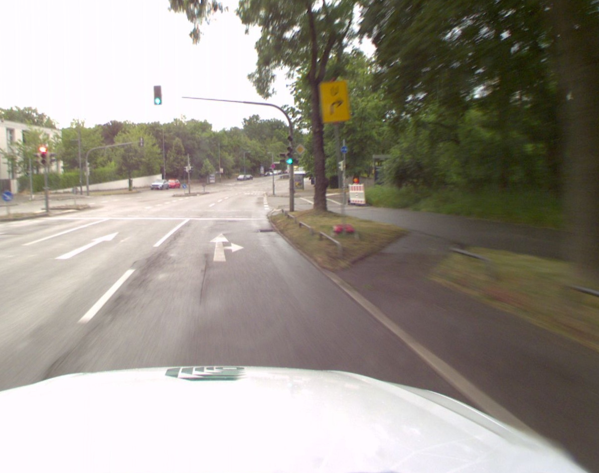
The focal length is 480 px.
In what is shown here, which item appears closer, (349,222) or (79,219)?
(349,222)

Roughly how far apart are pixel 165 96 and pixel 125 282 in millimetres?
16453

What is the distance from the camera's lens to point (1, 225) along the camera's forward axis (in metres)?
15.3

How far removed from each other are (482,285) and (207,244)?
6834 millimetres

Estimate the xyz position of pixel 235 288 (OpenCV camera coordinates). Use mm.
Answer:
(-975, 749, 7146)

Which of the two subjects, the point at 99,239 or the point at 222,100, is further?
the point at 222,100

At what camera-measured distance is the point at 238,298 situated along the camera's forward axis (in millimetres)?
6602

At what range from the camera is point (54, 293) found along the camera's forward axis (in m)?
6.28

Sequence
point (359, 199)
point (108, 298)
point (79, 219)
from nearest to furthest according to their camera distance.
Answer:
point (108, 298) → point (79, 219) → point (359, 199)

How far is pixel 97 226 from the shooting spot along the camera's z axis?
15.5 metres

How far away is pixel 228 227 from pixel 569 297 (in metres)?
11.8

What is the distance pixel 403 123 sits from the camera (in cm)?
2277

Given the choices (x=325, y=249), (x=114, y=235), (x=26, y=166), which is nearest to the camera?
(x=325, y=249)

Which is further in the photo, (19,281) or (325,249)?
(325,249)

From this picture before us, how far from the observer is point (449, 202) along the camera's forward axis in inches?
722

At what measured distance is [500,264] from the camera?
7.90 meters

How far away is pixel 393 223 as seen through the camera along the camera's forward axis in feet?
51.1

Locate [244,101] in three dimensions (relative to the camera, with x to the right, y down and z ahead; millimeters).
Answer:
(-2672, -6269, 22322)

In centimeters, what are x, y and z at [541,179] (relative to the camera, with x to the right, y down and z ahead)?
(695, -177, 1613)

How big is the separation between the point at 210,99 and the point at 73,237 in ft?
38.4

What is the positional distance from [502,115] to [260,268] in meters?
7.43

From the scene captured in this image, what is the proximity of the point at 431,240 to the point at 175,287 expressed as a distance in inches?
258

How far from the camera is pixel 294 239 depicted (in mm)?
12346
